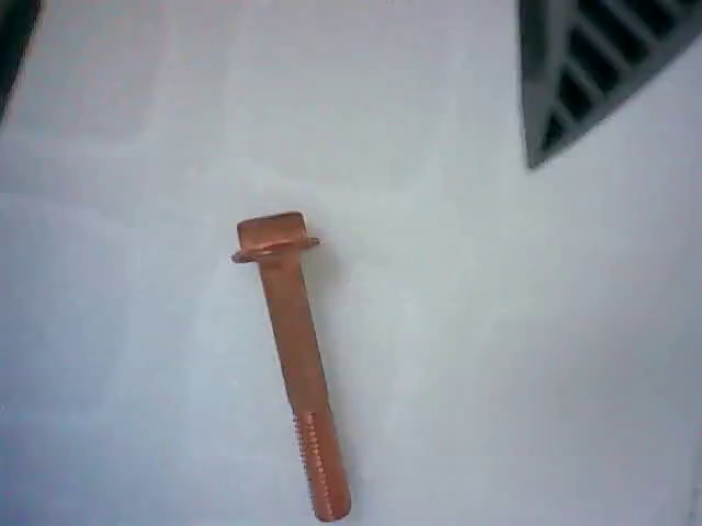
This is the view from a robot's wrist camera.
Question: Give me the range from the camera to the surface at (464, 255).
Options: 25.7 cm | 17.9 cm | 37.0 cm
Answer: 25.7 cm

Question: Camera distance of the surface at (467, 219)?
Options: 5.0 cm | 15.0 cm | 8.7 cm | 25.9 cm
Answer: 25.9 cm

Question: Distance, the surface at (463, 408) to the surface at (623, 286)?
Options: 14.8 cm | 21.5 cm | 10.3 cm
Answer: 10.3 cm

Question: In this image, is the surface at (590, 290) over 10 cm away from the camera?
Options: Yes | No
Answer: Yes

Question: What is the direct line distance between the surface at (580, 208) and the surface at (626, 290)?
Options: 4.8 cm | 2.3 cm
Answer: 4.8 cm

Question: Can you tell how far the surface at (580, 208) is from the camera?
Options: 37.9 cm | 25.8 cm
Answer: 25.8 cm

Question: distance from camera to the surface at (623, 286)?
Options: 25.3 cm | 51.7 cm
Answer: 25.3 cm

